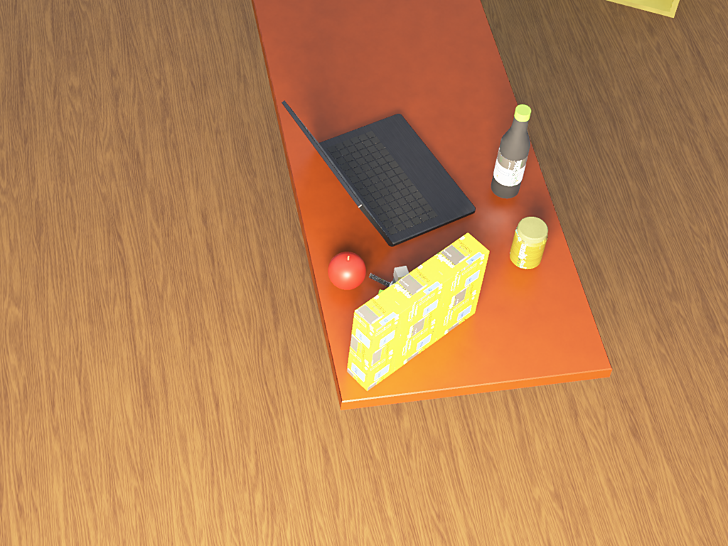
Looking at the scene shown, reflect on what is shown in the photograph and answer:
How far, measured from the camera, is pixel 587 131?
13.749ft

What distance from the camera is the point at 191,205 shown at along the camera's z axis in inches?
153.67

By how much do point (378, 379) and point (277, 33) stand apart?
954 mm

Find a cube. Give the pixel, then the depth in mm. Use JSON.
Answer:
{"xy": [400, 272], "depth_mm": 2736}

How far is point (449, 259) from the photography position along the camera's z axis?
8.714ft

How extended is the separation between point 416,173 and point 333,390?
763 millimetres

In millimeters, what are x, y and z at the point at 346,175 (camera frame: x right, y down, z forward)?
(-36, -200, 3005)

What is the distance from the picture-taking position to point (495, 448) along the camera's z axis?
3510 mm

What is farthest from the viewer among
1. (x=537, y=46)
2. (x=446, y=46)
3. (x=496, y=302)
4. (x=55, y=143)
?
(x=537, y=46)

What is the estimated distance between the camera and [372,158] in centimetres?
303.9

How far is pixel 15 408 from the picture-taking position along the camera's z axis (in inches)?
136.70

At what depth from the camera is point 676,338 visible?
3758 mm

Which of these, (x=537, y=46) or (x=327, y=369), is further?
(x=537, y=46)

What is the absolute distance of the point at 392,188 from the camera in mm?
2994

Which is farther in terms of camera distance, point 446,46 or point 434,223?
point 446,46

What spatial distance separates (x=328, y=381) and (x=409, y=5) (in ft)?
3.07

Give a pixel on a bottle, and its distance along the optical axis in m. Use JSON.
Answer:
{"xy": [512, 156], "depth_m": 2.917}

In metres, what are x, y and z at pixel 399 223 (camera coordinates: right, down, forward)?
(0.071, -0.100, 2.938)

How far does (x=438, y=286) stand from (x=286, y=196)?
1395 mm
